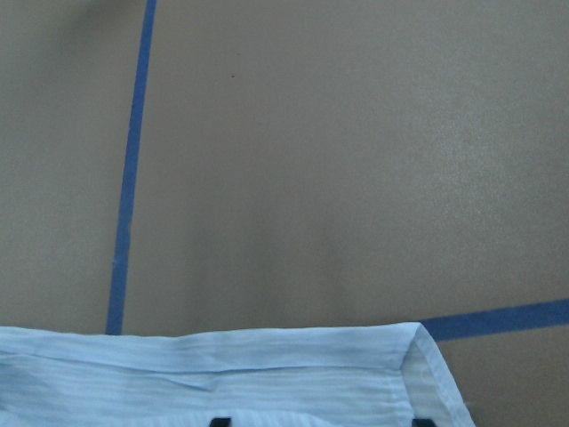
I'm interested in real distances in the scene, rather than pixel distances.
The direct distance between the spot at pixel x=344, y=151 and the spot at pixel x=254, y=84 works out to 8.7 cm.
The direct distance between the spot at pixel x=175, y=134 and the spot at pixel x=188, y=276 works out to 10.3 cm.
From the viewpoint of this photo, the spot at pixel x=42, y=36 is 38.4 cm away.
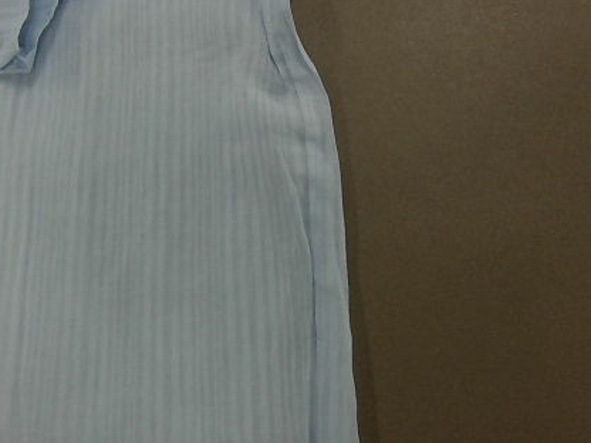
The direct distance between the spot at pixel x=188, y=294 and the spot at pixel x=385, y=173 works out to 9.2 cm.
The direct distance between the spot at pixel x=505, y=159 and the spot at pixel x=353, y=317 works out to 8.6 cm.
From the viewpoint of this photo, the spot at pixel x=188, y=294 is 26.0 cm away.
